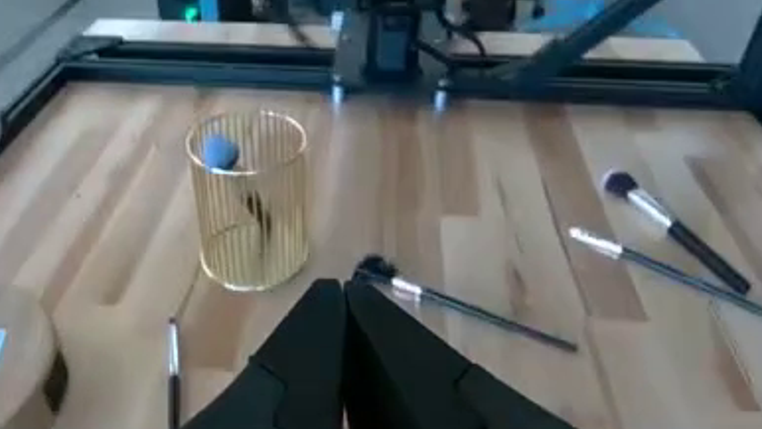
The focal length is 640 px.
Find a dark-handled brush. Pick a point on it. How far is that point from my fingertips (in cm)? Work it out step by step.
Where the fingertips would meet: at (352, 315), depth ≈ 11.0 cm
Dark-handled brush: at (618, 180), depth ≈ 53.8 cm
Ahead = object depth − fingertip depth = 53.8 − 11.0 = 42.8 cm
Right of the fingertips ≈ 26.5 cm
Down from the fingertips ≈ -3.9 cm
Total distance = √(ahead² + right² + down²) = √(42.8² + 26.5² + (-3.9)²) = 50.5 cm
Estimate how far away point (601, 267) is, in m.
0.47
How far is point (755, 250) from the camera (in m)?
0.47
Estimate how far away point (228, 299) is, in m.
0.45
